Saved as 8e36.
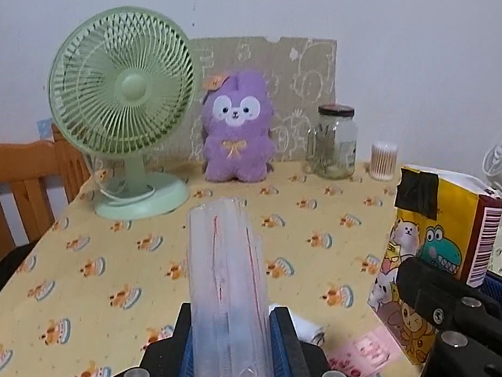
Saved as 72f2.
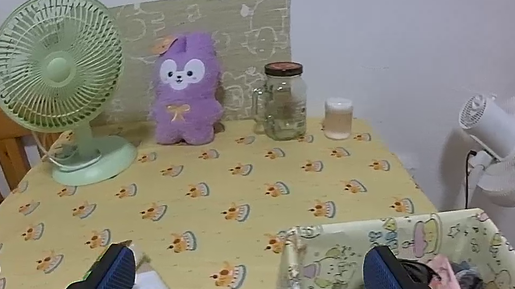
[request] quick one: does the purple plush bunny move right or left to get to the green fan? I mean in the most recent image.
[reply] left
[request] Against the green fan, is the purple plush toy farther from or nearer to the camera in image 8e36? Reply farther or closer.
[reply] farther
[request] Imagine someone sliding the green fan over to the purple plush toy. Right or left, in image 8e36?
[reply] right
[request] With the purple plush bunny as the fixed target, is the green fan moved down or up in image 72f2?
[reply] down
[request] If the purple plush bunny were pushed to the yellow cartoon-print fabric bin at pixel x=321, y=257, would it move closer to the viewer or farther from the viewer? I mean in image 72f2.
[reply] closer
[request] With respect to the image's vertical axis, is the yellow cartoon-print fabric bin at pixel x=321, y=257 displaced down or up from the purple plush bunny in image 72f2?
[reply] down
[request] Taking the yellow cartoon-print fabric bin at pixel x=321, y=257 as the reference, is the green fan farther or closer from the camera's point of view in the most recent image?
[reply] farther
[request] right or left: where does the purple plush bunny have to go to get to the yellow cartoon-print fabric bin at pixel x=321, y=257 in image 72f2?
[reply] right
